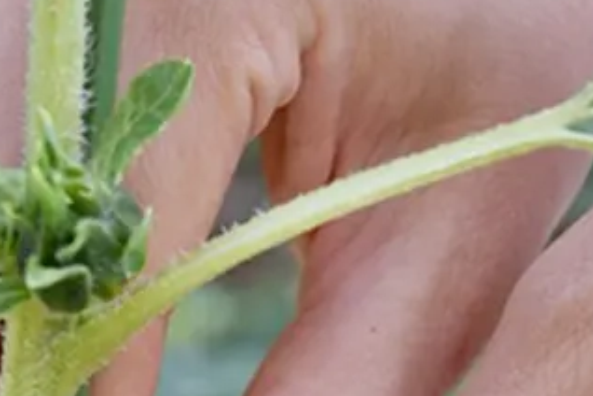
Estimate the distance from the camera to the fuzzy green stem seen at x=306, y=219. No need to be exact.
about 15 inches
